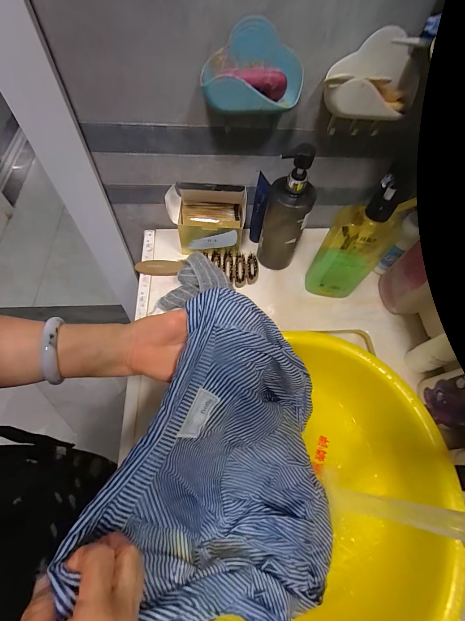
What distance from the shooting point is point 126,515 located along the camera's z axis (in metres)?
0.265

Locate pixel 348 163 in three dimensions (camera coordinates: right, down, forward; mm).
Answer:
(191, -243, 460)

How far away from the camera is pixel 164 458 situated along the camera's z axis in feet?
0.946

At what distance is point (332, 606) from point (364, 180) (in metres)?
0.627

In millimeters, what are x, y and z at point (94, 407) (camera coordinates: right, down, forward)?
(-537, 378, 1087)

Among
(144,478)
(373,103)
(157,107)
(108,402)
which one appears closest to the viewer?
(144,478)

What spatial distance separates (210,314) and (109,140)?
302 millimetres

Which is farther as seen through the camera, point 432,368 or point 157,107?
point 157,107

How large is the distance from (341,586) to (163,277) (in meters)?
0.517

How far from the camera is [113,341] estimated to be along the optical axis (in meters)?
0.304

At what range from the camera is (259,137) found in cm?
41.0

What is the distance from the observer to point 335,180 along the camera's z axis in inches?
19.21

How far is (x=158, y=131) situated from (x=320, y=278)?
0.328 meters

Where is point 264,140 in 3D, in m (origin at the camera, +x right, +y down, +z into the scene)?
(0.048, -0.253, 0.416)

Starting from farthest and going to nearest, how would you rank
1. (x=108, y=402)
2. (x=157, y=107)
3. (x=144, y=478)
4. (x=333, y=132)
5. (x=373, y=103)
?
1. (x=108, y=402)
2. (x=157, y=107)
3. (x=333, y=132)
4. (x=373, y=103)
5. (x=144, y=478)

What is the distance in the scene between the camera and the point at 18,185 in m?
1.726

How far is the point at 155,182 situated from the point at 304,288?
314mm

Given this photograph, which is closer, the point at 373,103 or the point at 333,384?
the point at 373,103

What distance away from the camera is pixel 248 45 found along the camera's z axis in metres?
0.314

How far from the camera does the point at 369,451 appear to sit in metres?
0.425

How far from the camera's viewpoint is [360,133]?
1.338 ft

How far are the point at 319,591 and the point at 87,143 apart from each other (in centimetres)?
68.5

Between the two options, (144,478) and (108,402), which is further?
(108,402)
